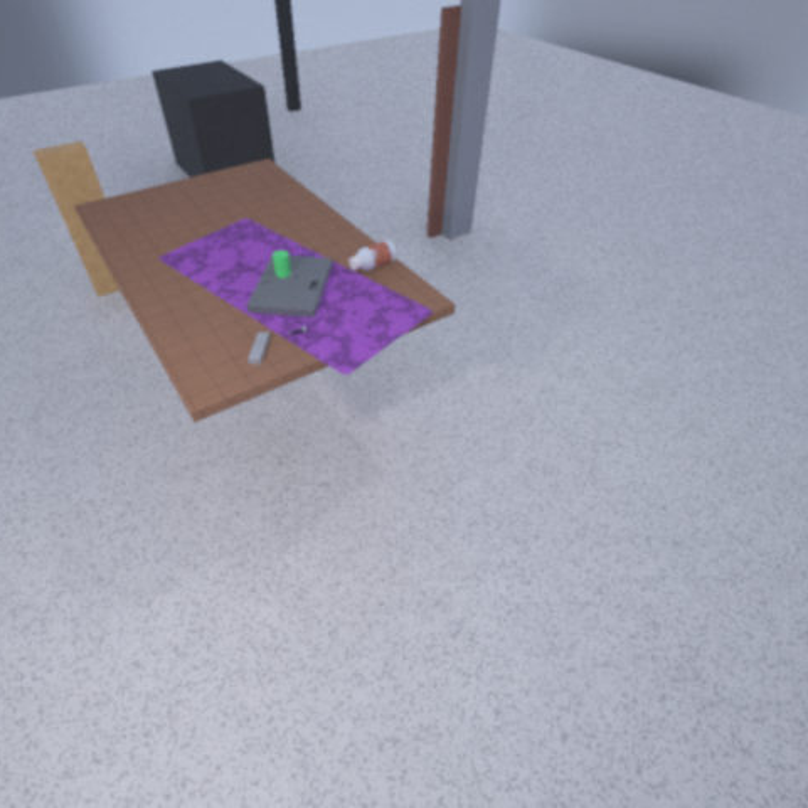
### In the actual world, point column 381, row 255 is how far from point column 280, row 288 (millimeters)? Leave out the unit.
257

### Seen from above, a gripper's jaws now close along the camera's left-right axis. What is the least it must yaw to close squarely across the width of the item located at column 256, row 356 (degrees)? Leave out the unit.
1

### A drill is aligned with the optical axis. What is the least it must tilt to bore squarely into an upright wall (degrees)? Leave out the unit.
46

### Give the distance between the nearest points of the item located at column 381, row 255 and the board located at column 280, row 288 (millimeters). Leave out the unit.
47

